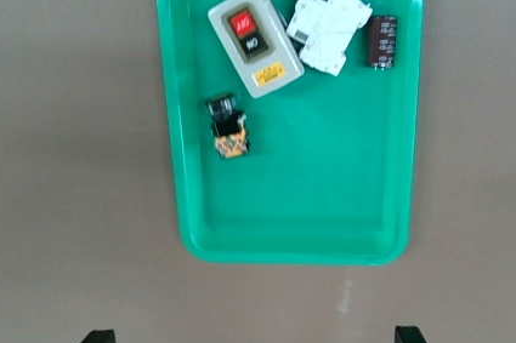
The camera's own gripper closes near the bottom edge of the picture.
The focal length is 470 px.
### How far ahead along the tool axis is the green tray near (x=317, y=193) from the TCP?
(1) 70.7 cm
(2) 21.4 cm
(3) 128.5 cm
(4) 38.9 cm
(4)

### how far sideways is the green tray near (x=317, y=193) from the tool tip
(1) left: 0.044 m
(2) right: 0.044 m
(2)

